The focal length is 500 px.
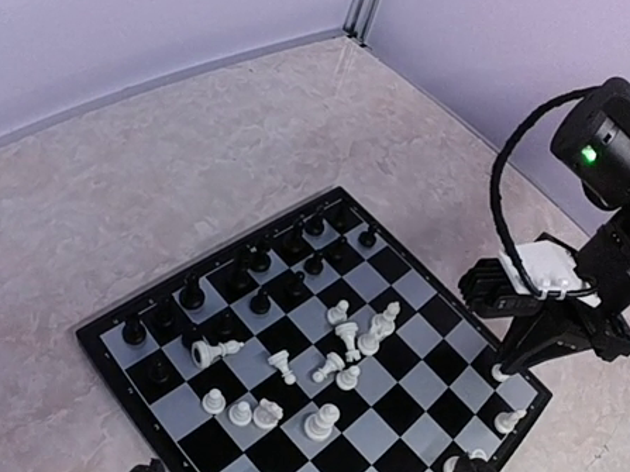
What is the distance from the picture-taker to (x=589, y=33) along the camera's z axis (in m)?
0.530

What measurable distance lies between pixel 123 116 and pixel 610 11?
59.0 cm

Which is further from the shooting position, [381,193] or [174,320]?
[381,193]

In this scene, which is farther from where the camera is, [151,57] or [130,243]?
[151,57]

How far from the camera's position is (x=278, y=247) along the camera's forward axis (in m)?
0.423

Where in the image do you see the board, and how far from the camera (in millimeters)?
(400,445), 336 millimeters

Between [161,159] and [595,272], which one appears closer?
[595,272]

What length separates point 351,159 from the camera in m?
0.543

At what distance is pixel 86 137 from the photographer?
1.539 feet

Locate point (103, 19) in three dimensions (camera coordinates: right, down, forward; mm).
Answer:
(-226, -234, 469)

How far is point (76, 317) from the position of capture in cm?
35.2

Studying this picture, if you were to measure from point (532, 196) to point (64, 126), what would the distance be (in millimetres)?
558

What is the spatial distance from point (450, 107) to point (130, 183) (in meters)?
0.506

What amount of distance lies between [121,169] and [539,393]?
1.435 feet

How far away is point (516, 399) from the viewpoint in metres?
0.383

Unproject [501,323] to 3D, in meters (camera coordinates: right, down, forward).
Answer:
(0.179, 0.083, 0.451)

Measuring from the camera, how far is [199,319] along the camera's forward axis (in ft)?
1.187

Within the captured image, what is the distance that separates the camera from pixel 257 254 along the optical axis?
39.8 centimetres
